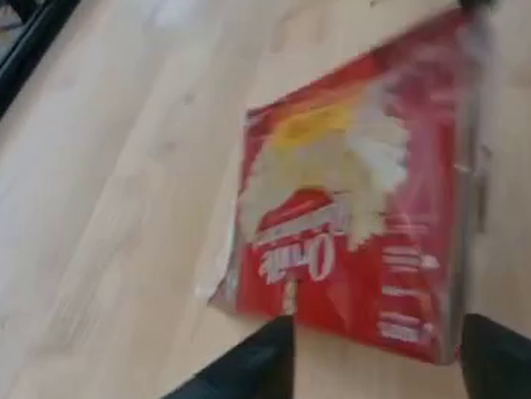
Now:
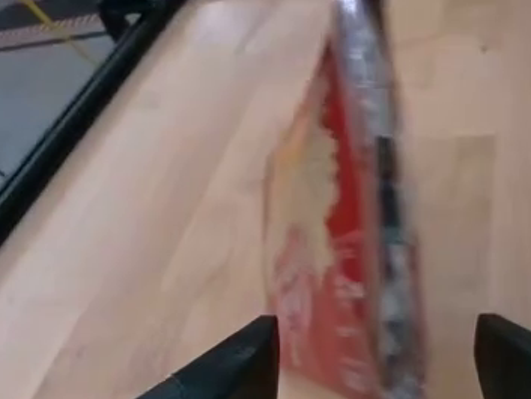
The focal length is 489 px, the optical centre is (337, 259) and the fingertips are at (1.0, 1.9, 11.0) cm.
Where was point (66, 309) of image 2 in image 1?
out of view
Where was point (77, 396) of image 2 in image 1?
[2, 362]
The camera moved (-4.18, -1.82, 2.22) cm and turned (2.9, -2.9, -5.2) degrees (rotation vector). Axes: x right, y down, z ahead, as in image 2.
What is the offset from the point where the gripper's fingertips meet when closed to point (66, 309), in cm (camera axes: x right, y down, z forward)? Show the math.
Match in image 1: out of view, so can't triangulate
Depth by eye: about 30.0 cm
Right of the camera: about -16.8 cm
Down from the camera: about 3.1 cm
From the fingertips = (right, down, depth) - fingertips = (-16.8, 3.1, 30.0) - (1.0, 1.9, 11.0) = (-17.8, 1.2, 19.0) cm
Between the fingers? no
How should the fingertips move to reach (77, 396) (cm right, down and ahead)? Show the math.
Match in image 1: (2, 362)
Lens distortion: small
Corrected for the turn = (2, 362) rotated by (-2.9, 2.9, 5.2) degrees = (25, 355)
Shift in x = 25 - 77 = -52 px
Pixels from centre = 25 - 337 = -312 px
Depth = (focal length * move right - pixels from centre * move ahead) / shift = (489 * (-4.18) - (-312) * 2.22) / (-52) = (-2044.02 - (-692.64)) / (-52) = -1351.38 / (-52) = 26.0 cm
Right of the camera: about -14.0 cm
Down from the camera: about 7.4 cm
From the fingertips = (right, down, depth) - fingertips = (-14.0, 7.4, 26.0) - (1.0, 1.9, 11.0) = (-15.0, 5.5, 15.0) cm
Between the fingers? no
